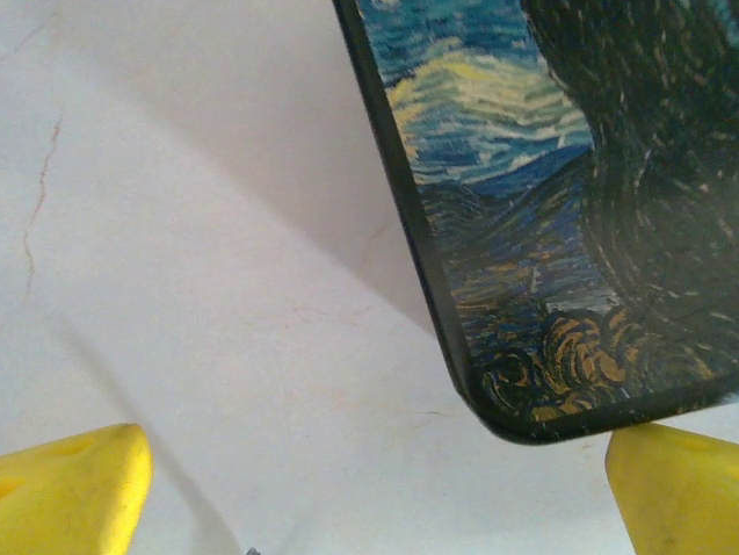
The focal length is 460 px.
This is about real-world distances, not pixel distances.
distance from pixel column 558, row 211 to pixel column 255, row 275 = 142 mm
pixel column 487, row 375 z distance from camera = 84 mm
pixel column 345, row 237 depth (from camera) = 190 mm
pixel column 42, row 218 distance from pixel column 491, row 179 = 250 mm
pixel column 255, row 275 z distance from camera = 199 mm
